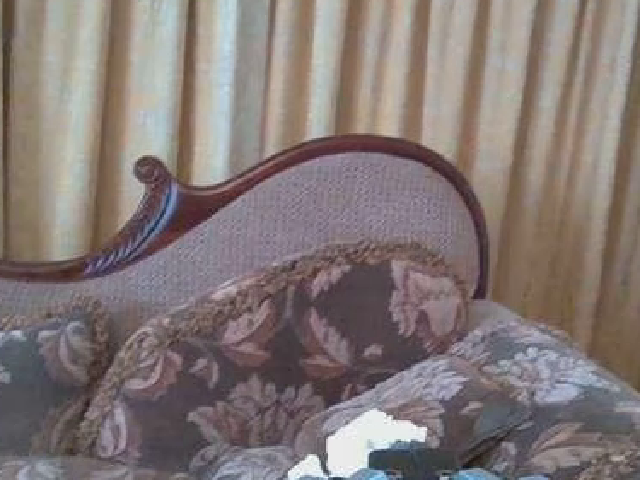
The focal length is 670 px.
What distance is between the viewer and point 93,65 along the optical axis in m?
2.004

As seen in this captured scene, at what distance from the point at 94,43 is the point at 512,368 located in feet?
4.928

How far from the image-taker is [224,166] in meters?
2.019

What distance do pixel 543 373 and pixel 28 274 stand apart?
44.16 inches

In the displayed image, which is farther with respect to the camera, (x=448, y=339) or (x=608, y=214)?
(x=608, y=214)

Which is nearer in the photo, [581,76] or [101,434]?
[101,434]

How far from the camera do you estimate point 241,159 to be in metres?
2.047

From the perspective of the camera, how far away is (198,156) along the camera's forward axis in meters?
2.046

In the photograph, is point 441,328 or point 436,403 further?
point 441,328

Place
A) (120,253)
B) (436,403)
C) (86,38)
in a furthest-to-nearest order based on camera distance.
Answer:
(86,38) → (120,253) → (436,403)

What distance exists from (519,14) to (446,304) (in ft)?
3.834

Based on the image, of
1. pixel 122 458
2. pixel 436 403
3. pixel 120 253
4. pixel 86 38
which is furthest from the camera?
pixel 86 38

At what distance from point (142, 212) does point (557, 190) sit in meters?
1.372

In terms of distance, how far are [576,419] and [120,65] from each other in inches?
64.31

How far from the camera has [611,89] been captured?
2.135 m

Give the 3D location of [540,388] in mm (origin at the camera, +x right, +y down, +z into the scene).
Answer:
(358, 240, 1043)

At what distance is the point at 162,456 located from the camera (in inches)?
49.33

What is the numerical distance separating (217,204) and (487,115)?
99.8 centimetres

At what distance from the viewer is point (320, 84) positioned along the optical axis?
207.5 centimetres

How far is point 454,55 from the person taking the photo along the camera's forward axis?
210.9 cm

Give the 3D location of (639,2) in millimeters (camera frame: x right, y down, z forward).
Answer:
(1012, -752, 2108)

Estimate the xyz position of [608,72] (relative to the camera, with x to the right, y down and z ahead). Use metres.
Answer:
(0.935, -0.542, 2.145)

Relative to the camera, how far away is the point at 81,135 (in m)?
2.023
